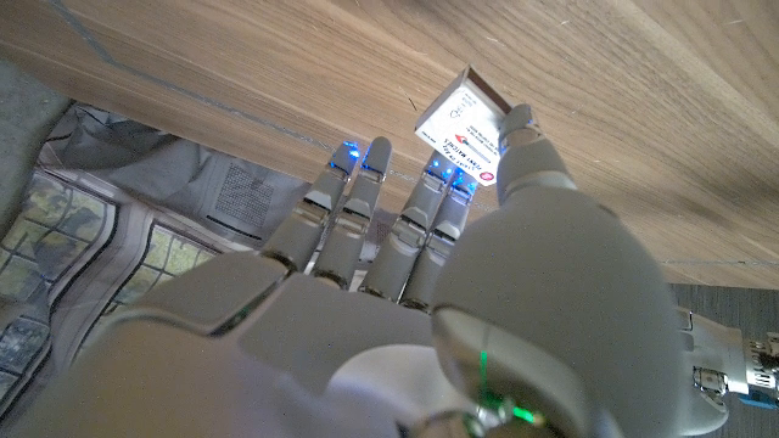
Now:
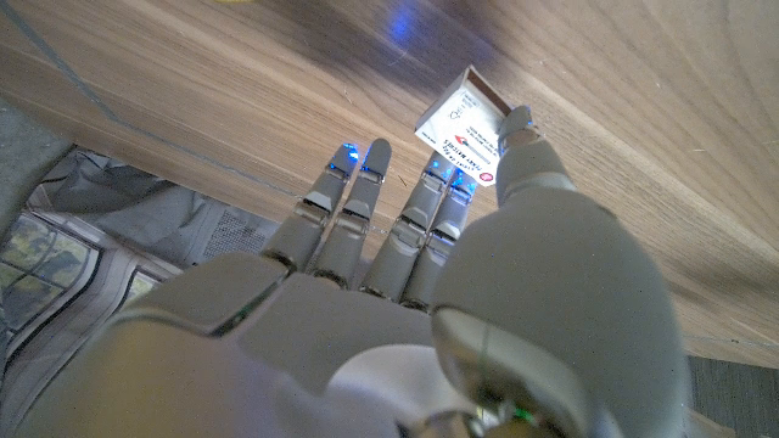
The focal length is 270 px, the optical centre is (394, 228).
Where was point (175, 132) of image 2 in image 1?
[174, 69]
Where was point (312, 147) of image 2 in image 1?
[319, 72]
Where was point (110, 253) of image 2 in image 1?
[126, 208]
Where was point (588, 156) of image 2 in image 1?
[613, 46]
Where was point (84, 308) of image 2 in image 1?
[111, 260]
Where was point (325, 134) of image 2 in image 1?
[331, 52]
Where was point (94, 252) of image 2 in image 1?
[111, 207]
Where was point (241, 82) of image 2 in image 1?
out of view
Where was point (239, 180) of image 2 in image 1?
[243, 124]
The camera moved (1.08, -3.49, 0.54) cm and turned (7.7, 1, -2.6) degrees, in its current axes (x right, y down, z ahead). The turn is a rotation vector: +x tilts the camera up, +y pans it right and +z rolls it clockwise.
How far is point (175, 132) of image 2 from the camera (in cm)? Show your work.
Match in image 1: (174, 69)
Lens distortion: small, but non-square pixels can throw off triangulation
Estimated depth ≈ 36.2 cm
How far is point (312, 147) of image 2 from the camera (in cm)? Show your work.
Match in image 1: (319, 72)
Lens distortion: small, but non-square pixels can throw off triangulation
Estimated depth ≈ 29.8 cm
